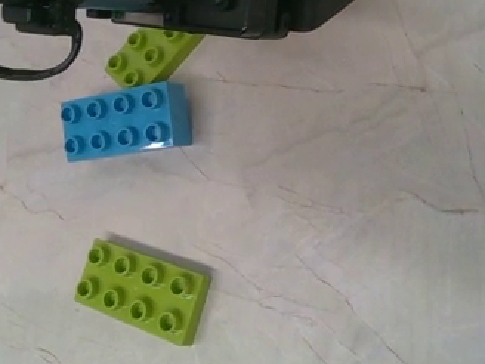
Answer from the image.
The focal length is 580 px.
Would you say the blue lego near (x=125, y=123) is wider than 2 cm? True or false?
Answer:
true
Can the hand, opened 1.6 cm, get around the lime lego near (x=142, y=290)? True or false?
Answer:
false
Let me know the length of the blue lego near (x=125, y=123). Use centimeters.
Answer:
6.9
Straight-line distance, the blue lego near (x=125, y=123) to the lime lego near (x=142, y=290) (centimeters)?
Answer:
8.0
